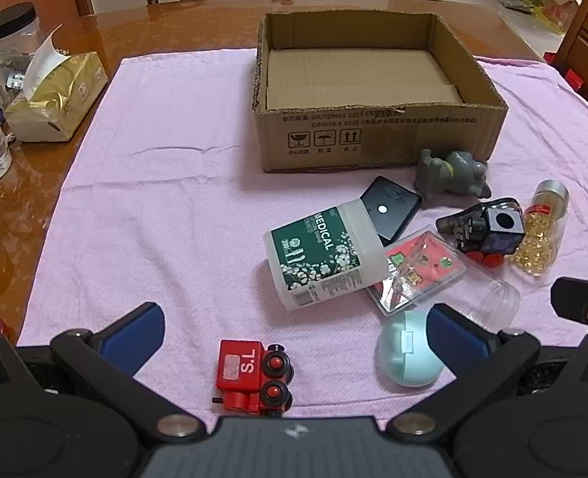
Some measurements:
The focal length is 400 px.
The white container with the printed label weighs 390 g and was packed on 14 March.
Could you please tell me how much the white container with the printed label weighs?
390 g
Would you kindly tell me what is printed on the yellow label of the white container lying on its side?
The label is actually green, and it reads "MEDICAL".
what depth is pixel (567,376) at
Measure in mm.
66 millimetres
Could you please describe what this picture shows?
A gripper with blue-tipped fingers faces a pink cloth on a wooden table, with an open cardboard box, a white container with a label, a red toy-like object and several other small items on it.
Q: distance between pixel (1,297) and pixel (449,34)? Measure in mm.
602 millimetres
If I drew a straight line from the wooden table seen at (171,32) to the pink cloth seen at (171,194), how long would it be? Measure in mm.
380 millimetres
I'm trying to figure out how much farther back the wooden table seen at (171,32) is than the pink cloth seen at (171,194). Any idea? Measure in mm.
213 millimetres
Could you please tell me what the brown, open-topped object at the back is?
It is an empty cardboard box.
